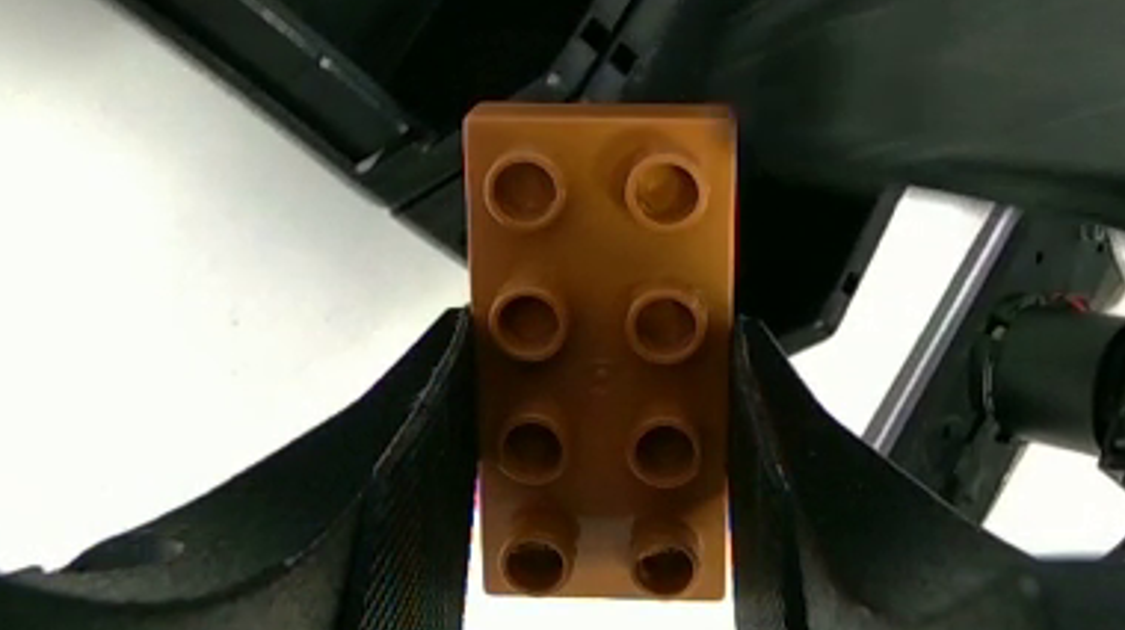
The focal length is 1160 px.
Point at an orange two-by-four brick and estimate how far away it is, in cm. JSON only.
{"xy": [599, 353], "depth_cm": 13.7}
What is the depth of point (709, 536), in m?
0.142
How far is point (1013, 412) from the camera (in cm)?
51.2
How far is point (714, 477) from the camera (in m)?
0.139
